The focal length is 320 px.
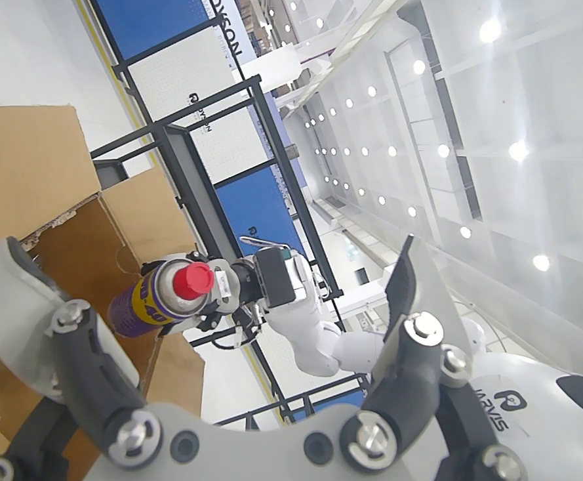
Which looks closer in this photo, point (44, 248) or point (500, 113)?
point (44, 248)

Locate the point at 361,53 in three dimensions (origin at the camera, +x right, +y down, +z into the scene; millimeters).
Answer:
(1153, -3041, 5059)

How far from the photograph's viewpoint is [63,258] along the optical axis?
452mm

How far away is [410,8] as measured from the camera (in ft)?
13.337

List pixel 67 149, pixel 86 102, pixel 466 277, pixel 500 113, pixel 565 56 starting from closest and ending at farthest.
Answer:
pixel 67 149 → pixel 86 102 → pixel 565 56 → pixel 500 113 → pixel 466 277

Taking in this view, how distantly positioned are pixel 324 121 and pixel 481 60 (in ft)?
10.074

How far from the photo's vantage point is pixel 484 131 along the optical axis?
4005 millimetres

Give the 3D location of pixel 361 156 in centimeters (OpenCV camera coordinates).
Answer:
(137.7, -165.4, 629.1)

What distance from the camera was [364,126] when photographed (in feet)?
19.240

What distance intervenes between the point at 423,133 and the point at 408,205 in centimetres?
144.7

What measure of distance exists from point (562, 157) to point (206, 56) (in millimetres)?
3733

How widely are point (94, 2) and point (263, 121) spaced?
9.588 feet

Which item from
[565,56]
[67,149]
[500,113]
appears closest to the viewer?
[67,149]

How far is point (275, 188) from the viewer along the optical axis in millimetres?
3215

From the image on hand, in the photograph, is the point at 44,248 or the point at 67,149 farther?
the point at 44,248

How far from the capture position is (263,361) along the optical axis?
3476 mm

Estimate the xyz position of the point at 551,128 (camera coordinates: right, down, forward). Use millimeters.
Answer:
(2630, -1132, 3279)

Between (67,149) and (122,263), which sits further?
(122,263)

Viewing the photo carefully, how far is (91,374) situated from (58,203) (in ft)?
1.042

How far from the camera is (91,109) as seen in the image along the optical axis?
6.695ft

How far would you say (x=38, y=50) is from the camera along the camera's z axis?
159.6 centimetres

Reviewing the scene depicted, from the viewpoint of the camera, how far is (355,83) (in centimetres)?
548.7

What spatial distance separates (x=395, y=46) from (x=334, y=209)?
9.966 feet
